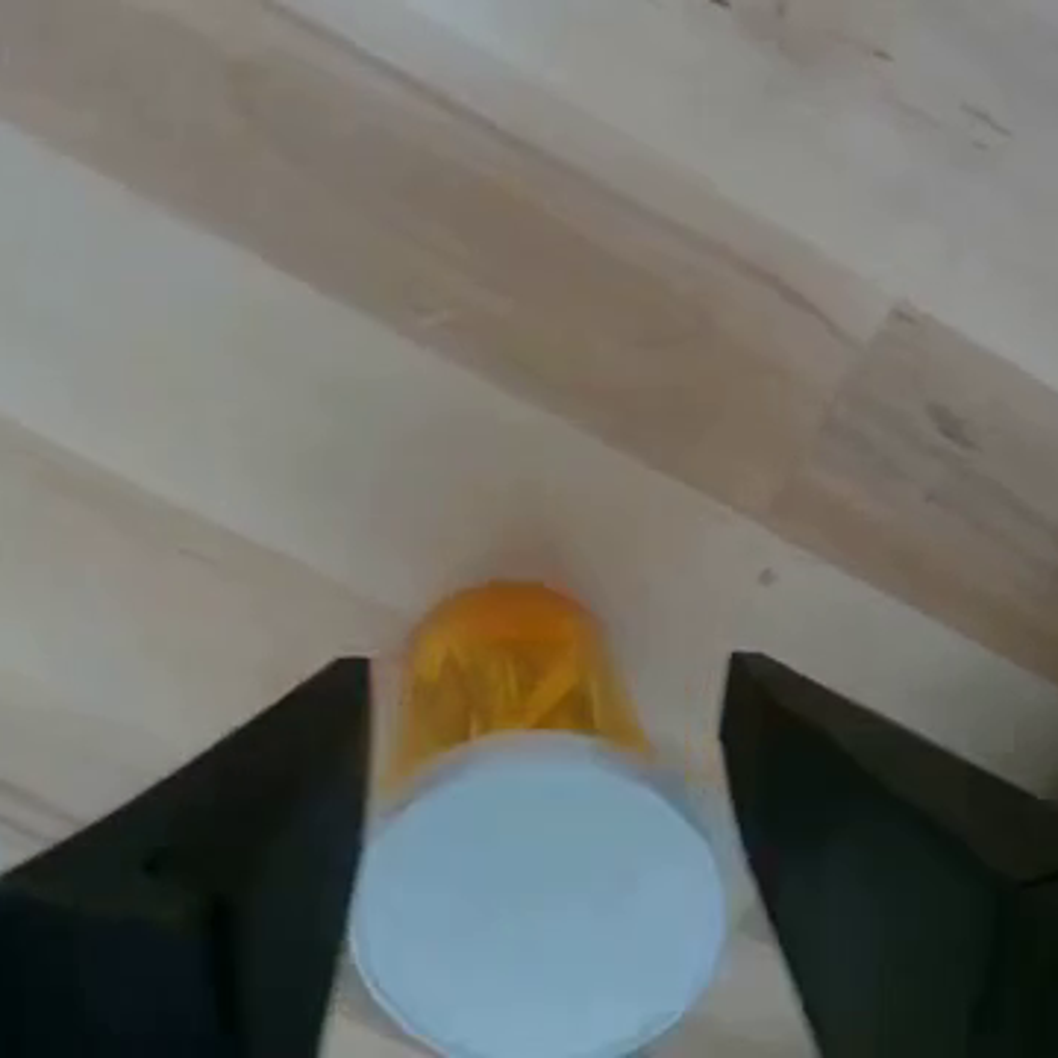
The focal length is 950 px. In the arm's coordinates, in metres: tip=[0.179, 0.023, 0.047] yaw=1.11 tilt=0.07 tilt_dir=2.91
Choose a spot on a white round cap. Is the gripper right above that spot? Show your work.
White round cap: pixel (539, 906)
Going straight down, the gripper lands at: (550, 693)
Offset right in the picture ≈ -0.002 m
Offset up in the picture ≈ -0.021 m
Picture right, in the arm's axes = (cos(yaw), sin(yaw)) = (cos(1.11), sin(1.11)) = (0.445, 0.896)
Picture up, in the arm's axes = (-sin(yaw), cos(yaw)) = (-0.896, 0.445)
Move = offset right · picture right + offset up · picture up = -0.002 · (0.445, 0.896) + (-0.021) · (-0.896, 0.445) = (0.018, -0.011) m
Goal = tip + move = (0.179, 0.023) + (0.018, -0.011) = (0.197, 0.012) m
Distance to move = √(0.018² + (-0.011)²) = 0.021 m
Lined up (within 0.02 m)? 0.021 ≥ 0.02, so no
